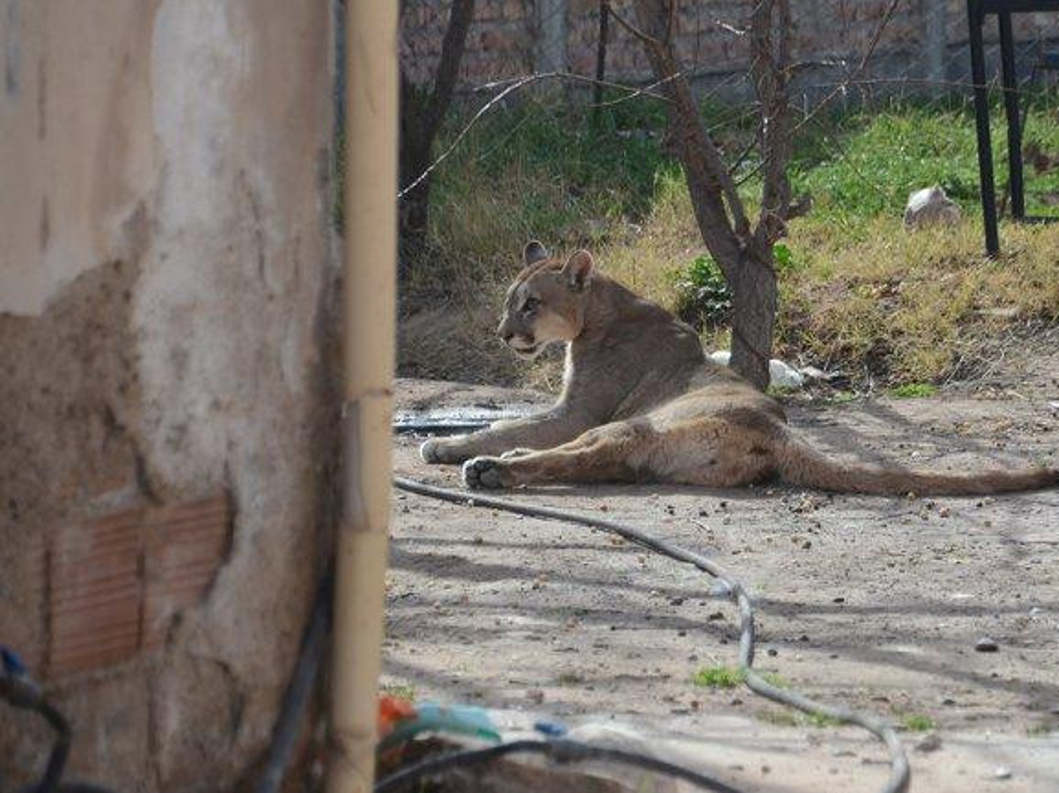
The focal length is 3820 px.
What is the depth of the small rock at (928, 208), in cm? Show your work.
Endpoints: (903, 212), (960, 212)
Real span ≈ 35.6 cm
Apparent span = 960 − 903 = 57 px
Distance from the camera = focal length × real span ÷ apparent span = 3820 × 35.6 ÷ 57 = 2385.8 cm
